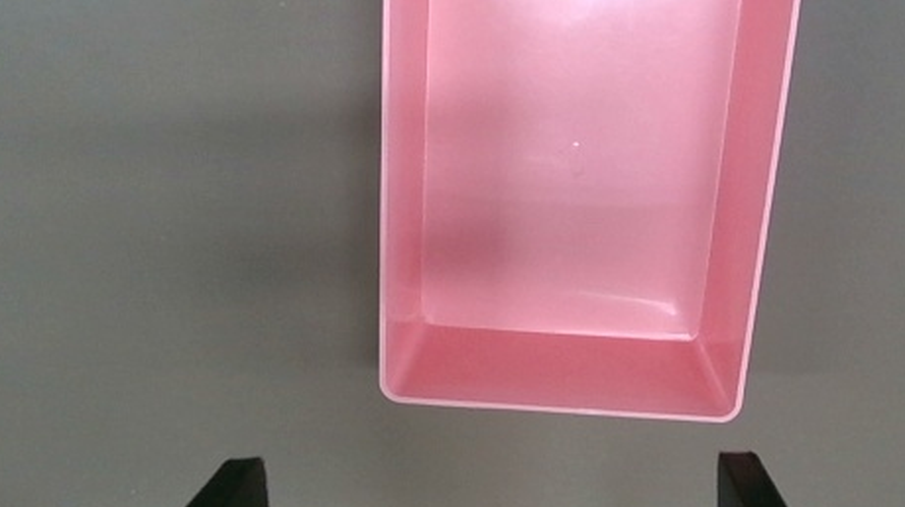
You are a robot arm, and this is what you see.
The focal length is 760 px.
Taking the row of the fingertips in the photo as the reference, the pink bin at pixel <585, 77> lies above it.
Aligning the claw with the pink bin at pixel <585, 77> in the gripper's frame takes 4 cm right and 10 cm up.
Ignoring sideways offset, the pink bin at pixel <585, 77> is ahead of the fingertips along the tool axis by 40 cm.
